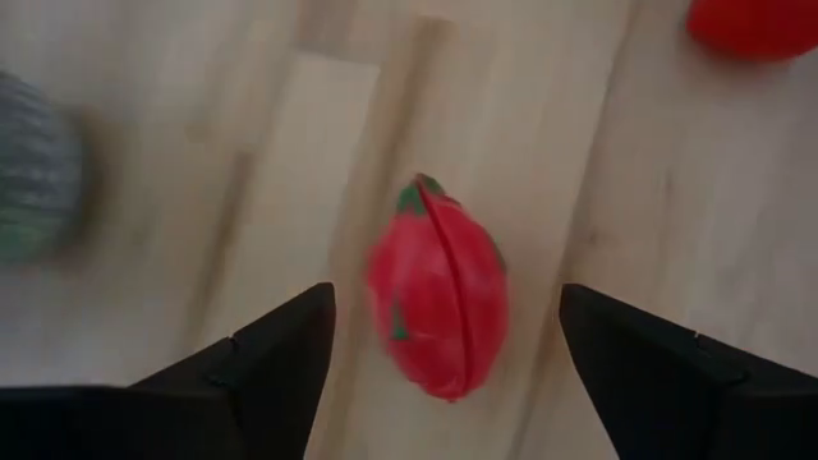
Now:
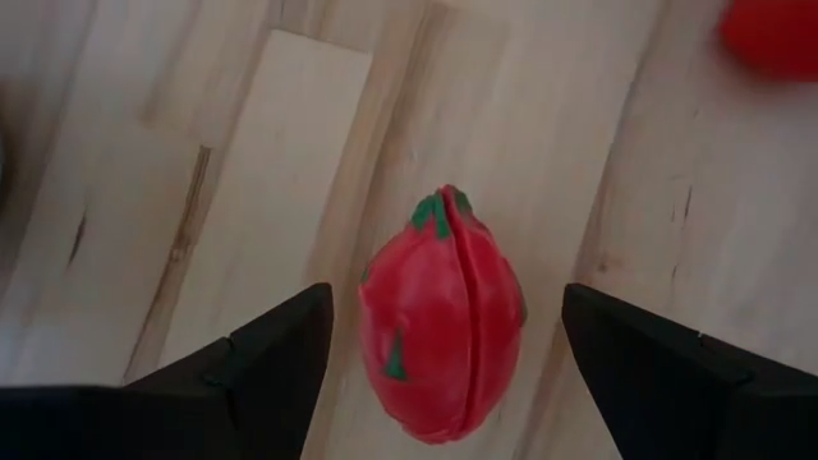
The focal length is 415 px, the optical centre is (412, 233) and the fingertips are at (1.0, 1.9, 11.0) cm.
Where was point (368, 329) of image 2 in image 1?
[375, 303]
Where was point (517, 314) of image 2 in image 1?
[497, 274]
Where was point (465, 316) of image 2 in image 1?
[449, 281]
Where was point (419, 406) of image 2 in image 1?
[425, 364]
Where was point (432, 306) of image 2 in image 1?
[425, 273]
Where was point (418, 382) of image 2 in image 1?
[420, 343]
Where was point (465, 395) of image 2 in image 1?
[463, 355]
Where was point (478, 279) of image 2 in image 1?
[455, 248]
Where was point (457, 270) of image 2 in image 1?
[437, 244]
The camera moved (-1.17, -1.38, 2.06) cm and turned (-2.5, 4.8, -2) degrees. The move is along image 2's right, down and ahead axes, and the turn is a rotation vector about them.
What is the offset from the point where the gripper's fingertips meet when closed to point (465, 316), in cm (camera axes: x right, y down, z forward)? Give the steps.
Same point in image 1: (449, 281)
Lens distortion: small
Corrected for the turn = (449, 281) rotated by (2.5, -4.8, 2) degrees = (413, 263)
Parallax in y = 263 - 316 = -53 px
Pixels from centre = 263 - 233 = 30 px
Depth = (focal length · move down - pixels from centre · move ahead) / parallax = (415 · (-1.38) - 30 · 2.06) / (-53) = (-572.7 - 61.8) / (-53) = -634.5 / (-53) = 12.0 cm
Right of the camera = (x - centre x) · depth / focal length = (465 - 412) · 12.0 / 415 = 1.5 cm
Down from the camera = (y - centre y) · depth / focal length = (316 - 233) · 12.0 / 415 = 2.4 cm
Offset = (right, down, depth) - fingertips = (1.5, 2.4, 12.0) - (1.0, 1.9, 11.0) = (0.5, 0.5, 1.0) cm
Would closing now pinch that exact spot? maybe
